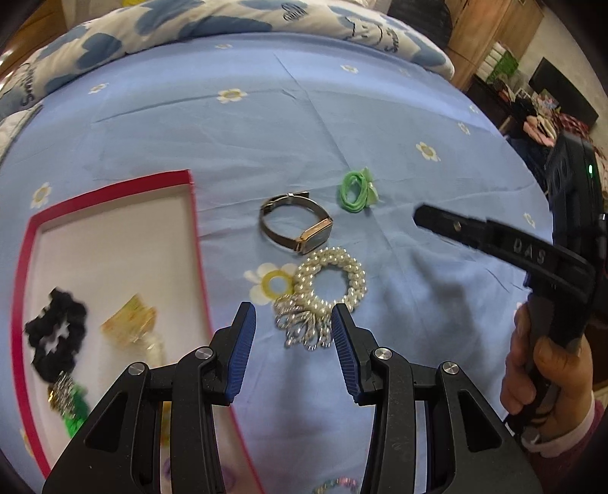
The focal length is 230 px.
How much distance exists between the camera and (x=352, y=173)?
0.761 feet

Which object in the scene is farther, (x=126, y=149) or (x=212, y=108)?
(x=212, y=108)

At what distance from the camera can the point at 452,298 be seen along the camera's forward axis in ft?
0.655

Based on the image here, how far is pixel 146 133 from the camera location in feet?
0.762

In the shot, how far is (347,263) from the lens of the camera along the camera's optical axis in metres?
0.187

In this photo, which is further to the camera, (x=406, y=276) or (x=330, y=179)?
(x=330, y=179)

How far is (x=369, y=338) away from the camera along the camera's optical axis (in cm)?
8.7

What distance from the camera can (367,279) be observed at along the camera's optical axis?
0.640 feet

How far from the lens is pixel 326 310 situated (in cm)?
16.6

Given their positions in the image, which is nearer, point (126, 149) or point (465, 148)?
point (126, 149)

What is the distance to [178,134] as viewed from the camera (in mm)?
239

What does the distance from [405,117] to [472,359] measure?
42.0 centimetres

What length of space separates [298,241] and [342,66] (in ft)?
1.713

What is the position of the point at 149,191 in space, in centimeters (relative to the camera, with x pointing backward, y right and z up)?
(-19.0, -13.8, 5.6)

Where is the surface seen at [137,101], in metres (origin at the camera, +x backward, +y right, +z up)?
(-0.263, -0.257, 0.245)

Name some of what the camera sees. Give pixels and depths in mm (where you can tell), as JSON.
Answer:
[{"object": "pearl bracelet", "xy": [331, 279]}, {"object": "silver clip", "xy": [302, 331], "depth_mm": 163}, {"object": "red-rimmed box", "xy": [116, 190], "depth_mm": 172}, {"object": "bed", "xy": [266, 125], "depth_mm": 267}, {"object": "black scrunchie", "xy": [57, 334]}, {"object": "gold-faced watch", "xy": [295, 226], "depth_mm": 208}]

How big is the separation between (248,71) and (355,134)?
0.813 feet

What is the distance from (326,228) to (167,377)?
0.161 meters
